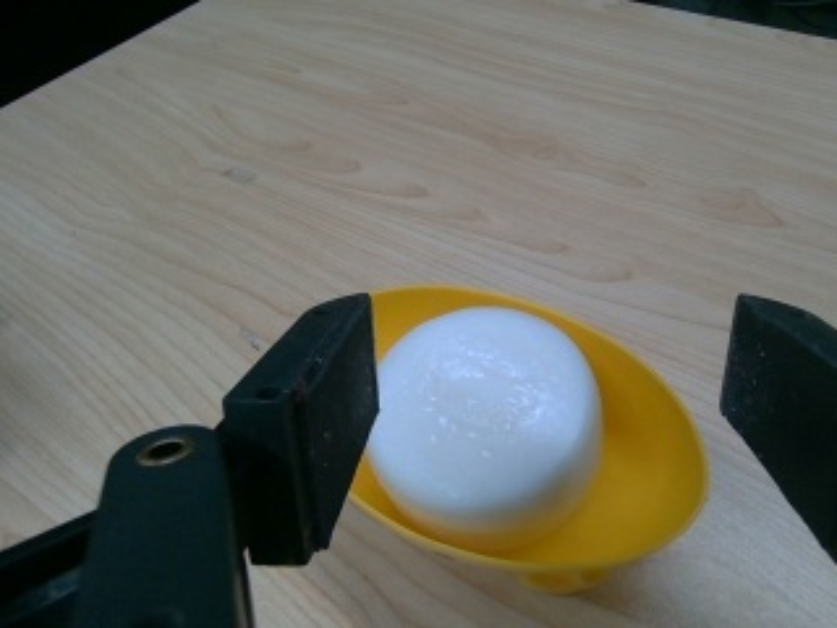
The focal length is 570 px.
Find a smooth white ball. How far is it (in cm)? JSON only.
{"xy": [482, 451], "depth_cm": 14.0}
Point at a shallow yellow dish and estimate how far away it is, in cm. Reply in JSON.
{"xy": [644, 498], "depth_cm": 15.0}
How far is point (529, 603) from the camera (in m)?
0.175
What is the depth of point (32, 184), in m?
0.344
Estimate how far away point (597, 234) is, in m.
0.269
